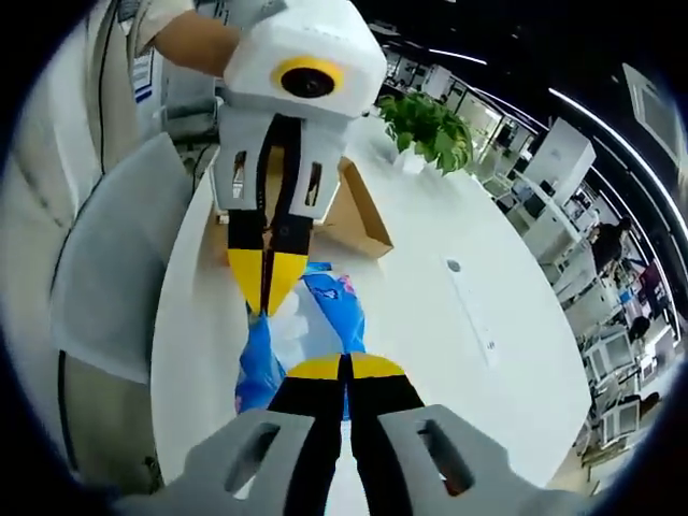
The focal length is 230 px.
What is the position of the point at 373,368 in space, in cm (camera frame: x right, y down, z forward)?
(1.2, 4.8, 8.6)

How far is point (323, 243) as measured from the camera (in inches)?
17.02

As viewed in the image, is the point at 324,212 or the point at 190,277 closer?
the point at 324,212

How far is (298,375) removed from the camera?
81 mm

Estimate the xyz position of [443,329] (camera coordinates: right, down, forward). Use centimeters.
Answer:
(18.2, 14.0, 37.6)

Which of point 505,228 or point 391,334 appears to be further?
point 505,228

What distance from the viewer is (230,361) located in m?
0.249

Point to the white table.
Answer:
(419, 290)

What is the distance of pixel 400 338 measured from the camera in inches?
13.55

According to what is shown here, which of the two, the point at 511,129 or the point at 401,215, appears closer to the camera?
the point at 401,215

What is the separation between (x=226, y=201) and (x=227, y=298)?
24.7cm

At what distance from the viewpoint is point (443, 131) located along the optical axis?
581 millimetres

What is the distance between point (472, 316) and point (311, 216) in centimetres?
43.5

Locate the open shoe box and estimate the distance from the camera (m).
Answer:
(355, 210), 0.496 m

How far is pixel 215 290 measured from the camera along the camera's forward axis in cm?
30.6

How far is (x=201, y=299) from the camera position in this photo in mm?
290

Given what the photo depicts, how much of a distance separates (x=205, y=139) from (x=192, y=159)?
39.7cm

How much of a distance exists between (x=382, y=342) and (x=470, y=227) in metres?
0.532

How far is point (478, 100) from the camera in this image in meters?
4.229
